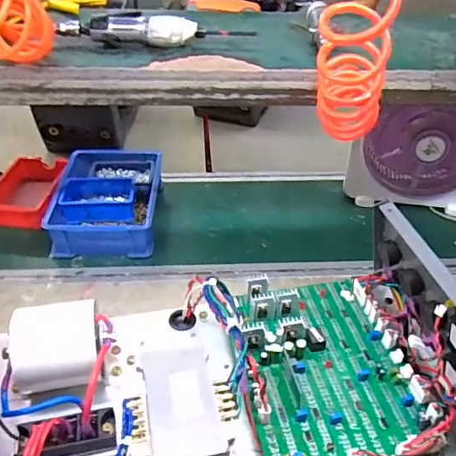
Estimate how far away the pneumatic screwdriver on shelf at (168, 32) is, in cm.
76.0
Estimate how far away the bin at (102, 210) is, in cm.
105.1
